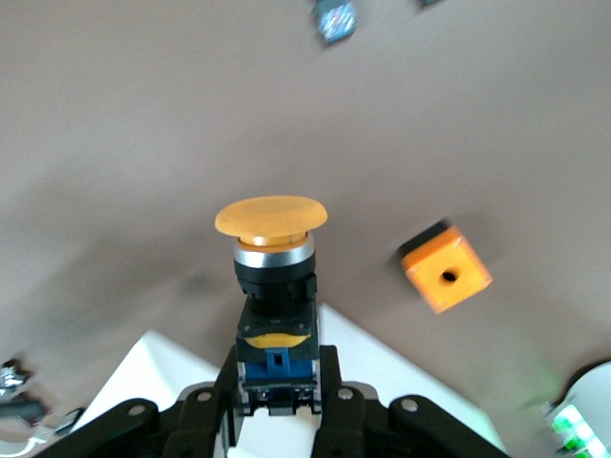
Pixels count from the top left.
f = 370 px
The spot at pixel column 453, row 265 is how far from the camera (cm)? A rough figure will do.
44 centimeters
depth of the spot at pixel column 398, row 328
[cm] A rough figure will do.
56 centimeters
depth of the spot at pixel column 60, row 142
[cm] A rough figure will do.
47 centimeters
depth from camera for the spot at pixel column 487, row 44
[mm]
399 millimeters
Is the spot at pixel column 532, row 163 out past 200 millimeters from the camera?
Yep
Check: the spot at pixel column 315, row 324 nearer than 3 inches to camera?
Nope
